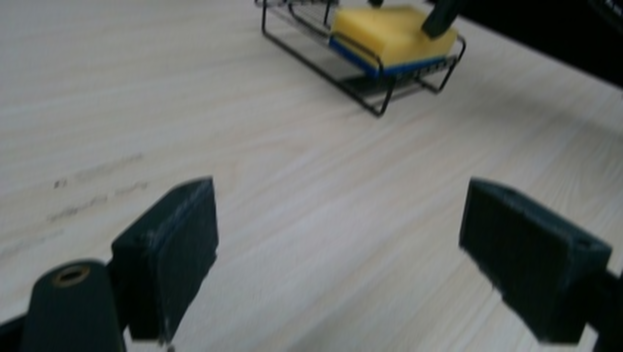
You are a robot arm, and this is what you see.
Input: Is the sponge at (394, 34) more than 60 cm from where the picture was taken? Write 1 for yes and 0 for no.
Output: 0
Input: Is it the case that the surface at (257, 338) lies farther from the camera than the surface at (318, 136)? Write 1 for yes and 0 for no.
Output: 0
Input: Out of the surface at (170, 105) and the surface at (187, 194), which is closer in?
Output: surface at (187, 194)
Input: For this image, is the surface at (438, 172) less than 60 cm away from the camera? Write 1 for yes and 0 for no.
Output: 1
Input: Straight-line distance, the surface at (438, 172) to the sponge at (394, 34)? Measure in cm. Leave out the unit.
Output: 12.4
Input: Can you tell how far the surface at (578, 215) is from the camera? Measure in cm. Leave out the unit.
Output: 25.3
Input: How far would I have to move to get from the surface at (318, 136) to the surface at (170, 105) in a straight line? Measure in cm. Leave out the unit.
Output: 12.4
